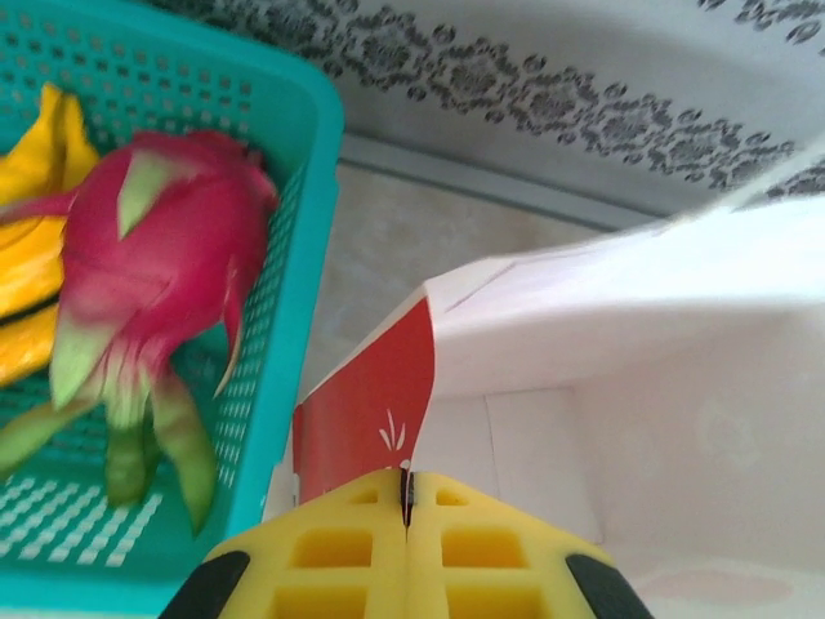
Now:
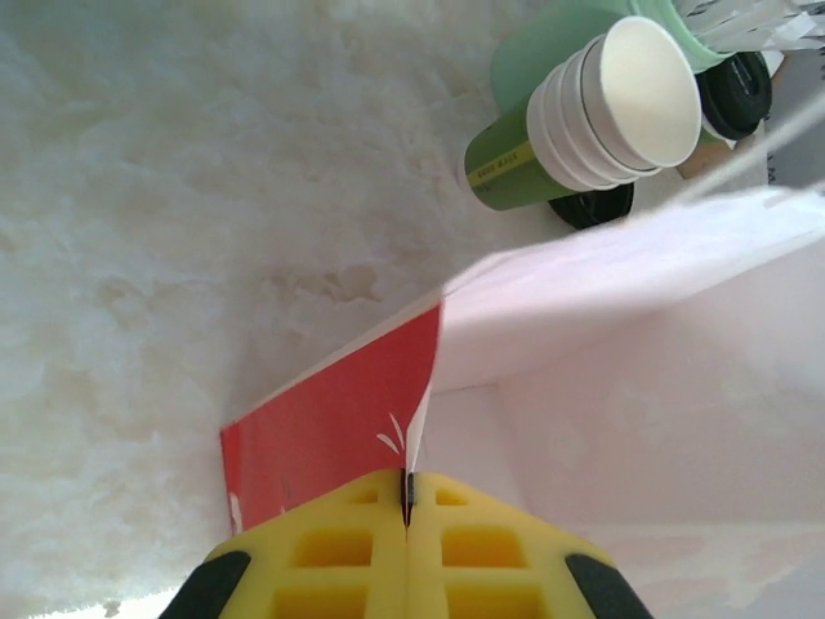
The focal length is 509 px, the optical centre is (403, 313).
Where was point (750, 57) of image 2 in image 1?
out of view
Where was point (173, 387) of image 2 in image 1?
out of view
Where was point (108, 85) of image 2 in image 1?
out of view
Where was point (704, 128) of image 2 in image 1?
out of view
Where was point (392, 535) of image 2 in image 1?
on the gripper
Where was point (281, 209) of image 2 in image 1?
out of view
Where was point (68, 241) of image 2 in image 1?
out of view
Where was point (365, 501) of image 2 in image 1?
on the gripper
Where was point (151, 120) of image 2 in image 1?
out of view
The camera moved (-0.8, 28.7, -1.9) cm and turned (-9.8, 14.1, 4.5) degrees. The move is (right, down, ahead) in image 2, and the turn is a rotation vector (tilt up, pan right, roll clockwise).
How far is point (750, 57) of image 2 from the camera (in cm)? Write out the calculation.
In image 1: out of view, so can't triangulate
Depth ≈ 41.7 cm
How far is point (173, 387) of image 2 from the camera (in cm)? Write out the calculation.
In image 1: out of view, so can't triangulate
Depth ≈ 29.5 cm
